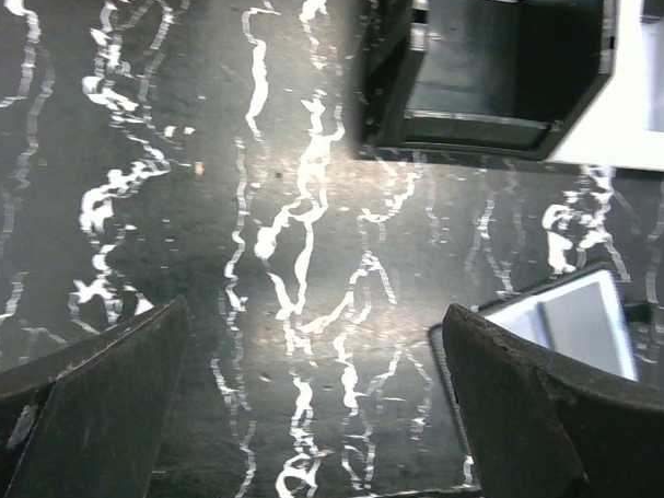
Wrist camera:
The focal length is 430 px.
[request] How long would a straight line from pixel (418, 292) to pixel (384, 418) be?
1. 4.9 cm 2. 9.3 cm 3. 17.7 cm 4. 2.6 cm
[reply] 2.
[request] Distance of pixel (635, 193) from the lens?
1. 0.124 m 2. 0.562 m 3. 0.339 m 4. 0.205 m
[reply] 3.
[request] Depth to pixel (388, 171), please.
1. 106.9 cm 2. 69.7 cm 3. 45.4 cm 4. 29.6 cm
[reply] 4.
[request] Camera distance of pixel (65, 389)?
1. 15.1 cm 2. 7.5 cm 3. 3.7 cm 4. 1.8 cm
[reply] 2.
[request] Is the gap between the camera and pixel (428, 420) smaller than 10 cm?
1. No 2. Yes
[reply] 1.
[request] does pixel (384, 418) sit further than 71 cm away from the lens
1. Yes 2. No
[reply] 2.
